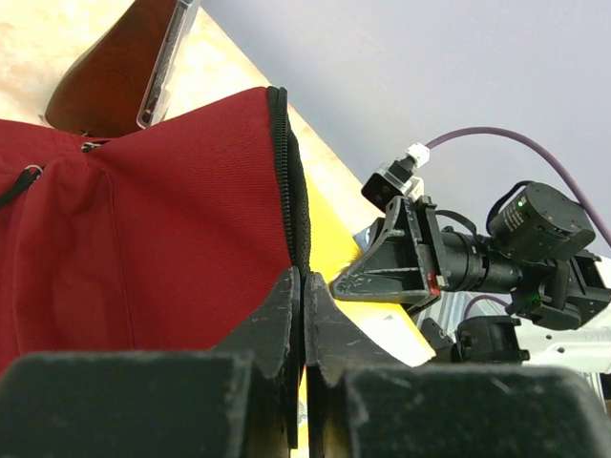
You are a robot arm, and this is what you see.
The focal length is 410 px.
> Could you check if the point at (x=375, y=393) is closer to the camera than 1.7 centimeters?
no
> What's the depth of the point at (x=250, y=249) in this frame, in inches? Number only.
7.3
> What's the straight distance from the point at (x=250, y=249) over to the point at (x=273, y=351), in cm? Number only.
10.9
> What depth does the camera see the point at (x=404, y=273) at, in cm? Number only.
35.2
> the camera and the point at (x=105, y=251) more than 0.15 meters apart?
yes
